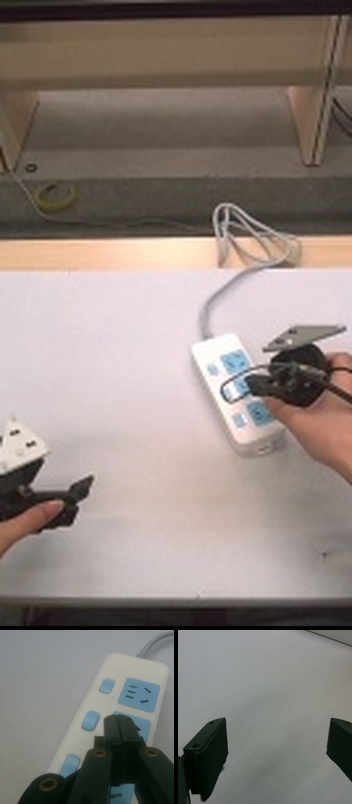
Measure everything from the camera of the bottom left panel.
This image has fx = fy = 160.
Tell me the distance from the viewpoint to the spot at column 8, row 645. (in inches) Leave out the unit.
10.0

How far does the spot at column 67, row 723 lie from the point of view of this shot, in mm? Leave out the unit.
176

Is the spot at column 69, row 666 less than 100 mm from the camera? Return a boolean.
False

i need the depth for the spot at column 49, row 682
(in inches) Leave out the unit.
8.2

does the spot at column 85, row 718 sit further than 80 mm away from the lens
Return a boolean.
True

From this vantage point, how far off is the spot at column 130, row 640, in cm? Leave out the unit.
23.1

